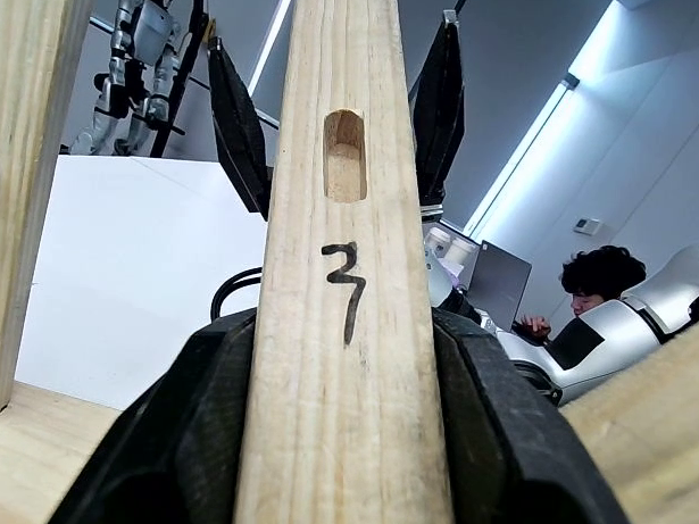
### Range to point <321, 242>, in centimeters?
Somewhere near 8.9 centimeters.

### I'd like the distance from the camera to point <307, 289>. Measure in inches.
It's about 3.2 inches away.

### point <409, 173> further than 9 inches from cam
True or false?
False.

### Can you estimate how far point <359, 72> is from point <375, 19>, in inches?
I'd say 1.3 inches.

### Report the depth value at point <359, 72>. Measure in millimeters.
About 119 millimeters from the camera.

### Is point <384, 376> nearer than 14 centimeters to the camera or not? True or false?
True.

